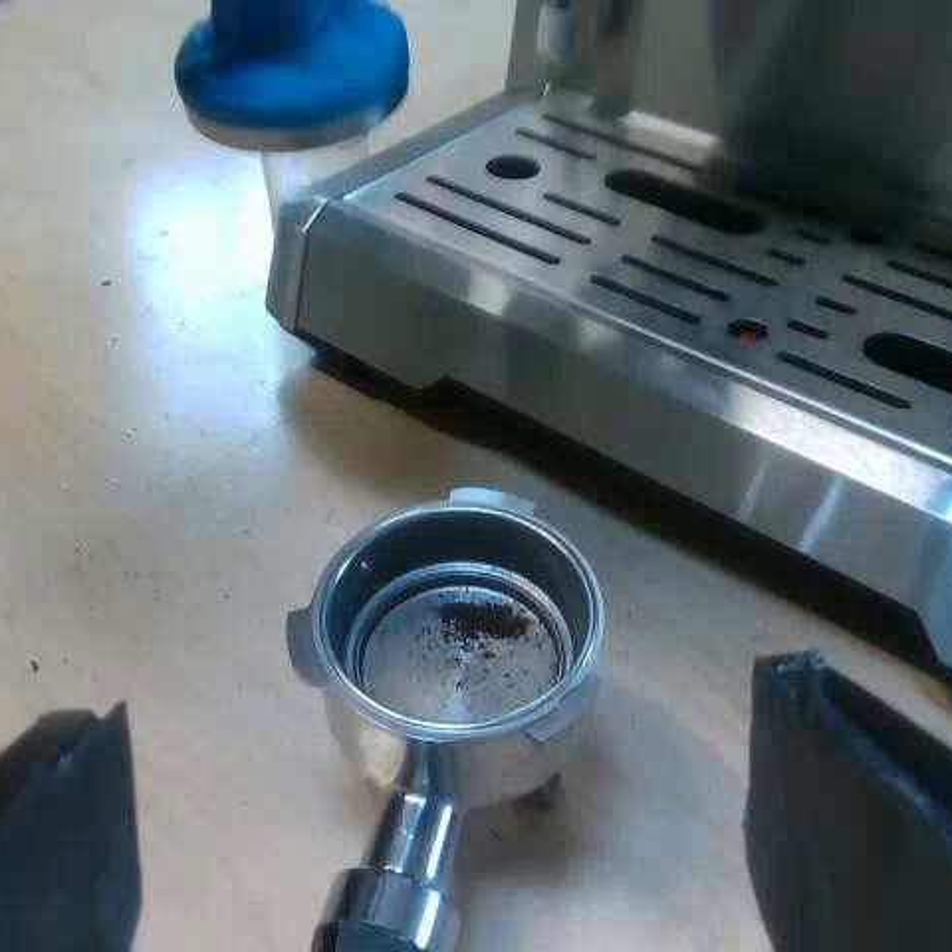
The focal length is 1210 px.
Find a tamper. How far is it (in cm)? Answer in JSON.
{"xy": [292, 70], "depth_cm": 25.2}
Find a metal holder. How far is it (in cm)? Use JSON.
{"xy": [457, 645], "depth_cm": 26.4}
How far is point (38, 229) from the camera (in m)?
0.50
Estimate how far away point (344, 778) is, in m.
0.29
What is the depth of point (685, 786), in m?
0.29
